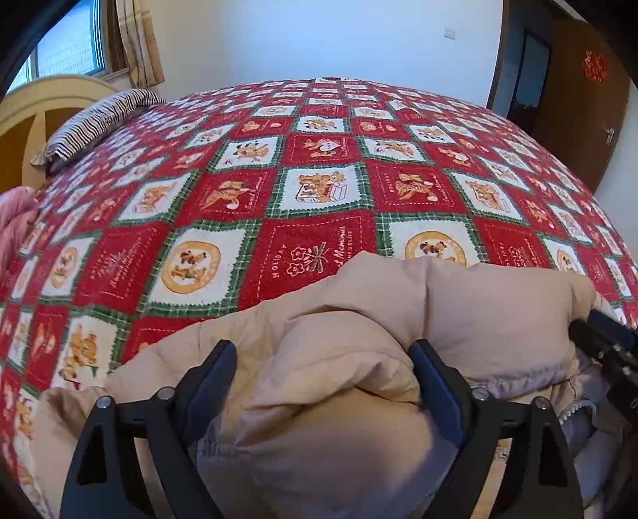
The spot at [445, 287] appears at a camera distance of 0.109 m.
The camera is separated from the spot at [414, 239] by 0.182 m.
The spot at [201, 136] has a depth from the camera of 0.338 m.
The photo places the spot at [316, 402] at a depth of 0.077 m.
The actual distance between the spot at [236, 476] and the spot at [310, 352] is close to 0.065 m.
Looking through the camera, the spot at [236, 476] is about 0.071 m away.
The estimated depth of the spot at [255, 433] from the camera is 0.074 m.
From where the picture was taken, the spot at [310, 352] is about 0.086 m away.
